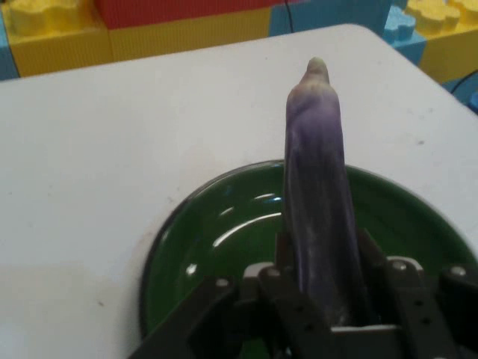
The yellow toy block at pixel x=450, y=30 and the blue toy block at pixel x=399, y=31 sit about 182 mm from each other.
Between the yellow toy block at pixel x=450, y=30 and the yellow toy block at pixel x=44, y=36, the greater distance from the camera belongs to the yellow toy block at pixel x=450, y=30.
